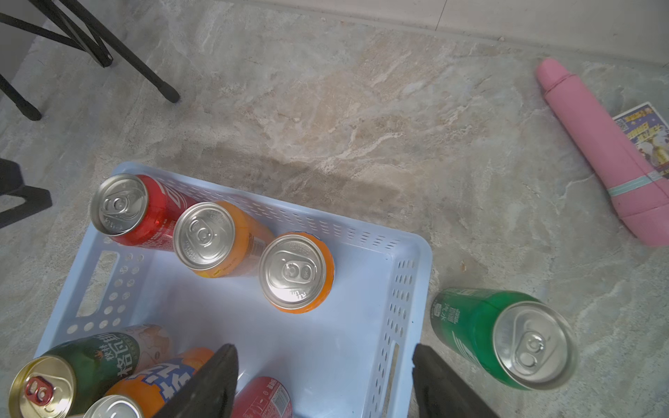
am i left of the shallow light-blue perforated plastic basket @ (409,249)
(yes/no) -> Yes.
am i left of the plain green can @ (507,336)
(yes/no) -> Yes.
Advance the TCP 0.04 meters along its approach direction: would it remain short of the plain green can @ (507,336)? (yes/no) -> Yes.
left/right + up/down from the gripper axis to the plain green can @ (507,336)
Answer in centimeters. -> right by 13.0; down by 5.4
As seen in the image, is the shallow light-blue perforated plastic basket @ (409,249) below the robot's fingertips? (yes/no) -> No.
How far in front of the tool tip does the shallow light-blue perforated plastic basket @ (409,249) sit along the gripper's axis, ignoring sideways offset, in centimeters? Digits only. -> 13.5
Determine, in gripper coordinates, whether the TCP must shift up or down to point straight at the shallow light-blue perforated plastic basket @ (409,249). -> down
